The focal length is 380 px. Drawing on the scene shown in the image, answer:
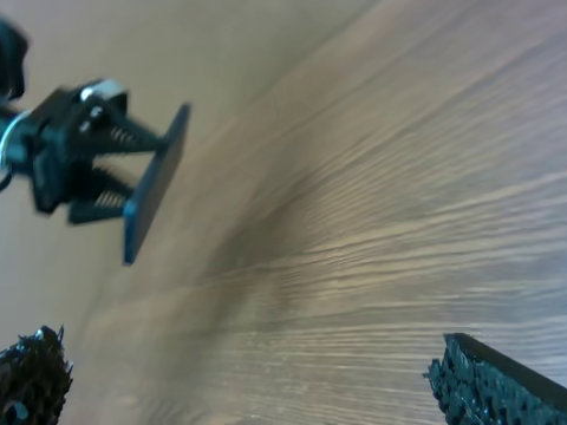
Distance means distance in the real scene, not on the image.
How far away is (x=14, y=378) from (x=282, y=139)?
51.5 centimetres

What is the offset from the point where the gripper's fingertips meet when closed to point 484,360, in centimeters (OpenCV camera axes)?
(4.8, -0.4, -1.4)

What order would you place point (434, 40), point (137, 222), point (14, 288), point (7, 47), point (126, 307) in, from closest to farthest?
point (137, 222)
point (7, 47)
point (434, 40)
point (126, 307)
point (14, 288)

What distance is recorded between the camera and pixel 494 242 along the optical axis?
26.4cm

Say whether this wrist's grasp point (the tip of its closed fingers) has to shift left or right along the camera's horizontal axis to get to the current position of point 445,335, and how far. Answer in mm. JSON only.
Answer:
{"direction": "right", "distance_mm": 113}

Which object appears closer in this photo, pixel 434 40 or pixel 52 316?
pixel 434 40

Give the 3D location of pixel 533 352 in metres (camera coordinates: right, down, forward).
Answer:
(0.137, 0.077, 0.219)

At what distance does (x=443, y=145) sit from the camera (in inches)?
13.14

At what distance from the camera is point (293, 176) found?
49.3cm

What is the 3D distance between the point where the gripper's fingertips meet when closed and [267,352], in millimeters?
301

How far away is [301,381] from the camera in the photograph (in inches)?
12.94

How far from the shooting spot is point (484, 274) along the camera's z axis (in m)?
0.259

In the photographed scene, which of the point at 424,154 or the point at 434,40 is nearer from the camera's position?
the point at 424,154

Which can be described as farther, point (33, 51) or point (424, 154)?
point (33, 51)

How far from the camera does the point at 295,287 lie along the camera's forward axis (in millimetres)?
392

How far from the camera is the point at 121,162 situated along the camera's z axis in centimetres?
96.6

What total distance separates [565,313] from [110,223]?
3.297ft

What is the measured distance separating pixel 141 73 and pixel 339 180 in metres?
0.532

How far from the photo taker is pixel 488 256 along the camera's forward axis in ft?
0.861

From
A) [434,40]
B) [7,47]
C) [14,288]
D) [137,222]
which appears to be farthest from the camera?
[14,288]

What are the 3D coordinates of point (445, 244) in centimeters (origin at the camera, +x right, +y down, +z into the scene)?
(11.9, 2.4, 28.9)

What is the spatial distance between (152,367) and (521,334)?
1.563 feet

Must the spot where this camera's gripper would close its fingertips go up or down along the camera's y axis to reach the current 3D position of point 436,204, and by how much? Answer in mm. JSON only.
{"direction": "up", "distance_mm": 41}

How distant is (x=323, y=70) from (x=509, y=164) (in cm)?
35.6

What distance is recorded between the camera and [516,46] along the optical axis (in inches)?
12.80

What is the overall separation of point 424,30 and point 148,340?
0.571 meters

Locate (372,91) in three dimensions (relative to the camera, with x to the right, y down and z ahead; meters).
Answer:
(0.102, -0.140, 0.450)
